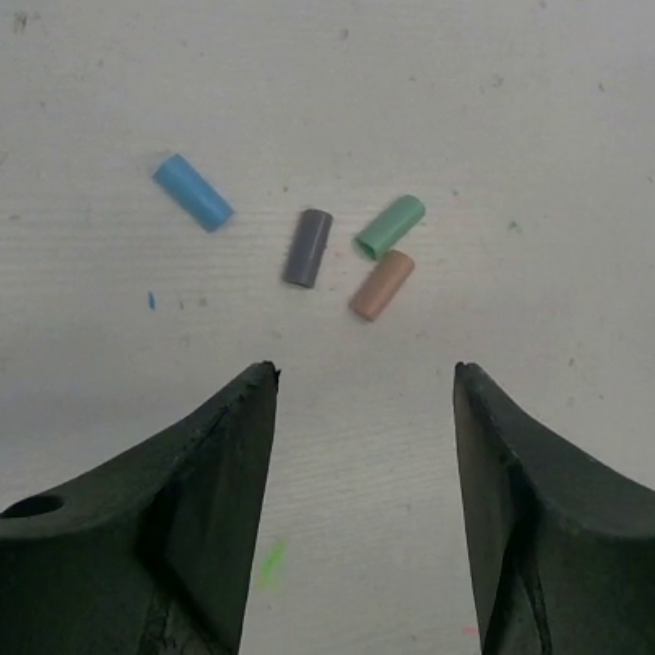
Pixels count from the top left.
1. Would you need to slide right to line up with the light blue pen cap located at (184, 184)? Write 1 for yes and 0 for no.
0
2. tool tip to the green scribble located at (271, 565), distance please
140 mm
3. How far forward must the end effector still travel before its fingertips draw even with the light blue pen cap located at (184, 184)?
100 mm
